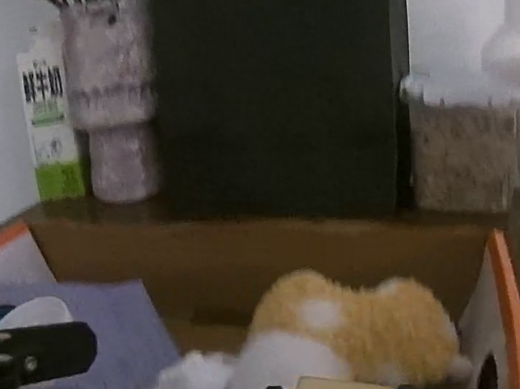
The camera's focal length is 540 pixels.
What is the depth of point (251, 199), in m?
0.553
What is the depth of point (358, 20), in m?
0.446
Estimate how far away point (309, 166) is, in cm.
52.2
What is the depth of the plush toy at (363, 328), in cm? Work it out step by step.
True size ≈ 10.2 cm
Opposite edges: (252, 319), (458, 337)
Size in pixels = √((458 − 252)² + (337 − 319)²) = 207 px
Depth = focal length × true size / size in pixels = 540 × 10.2 / 207 = 26.6 cm
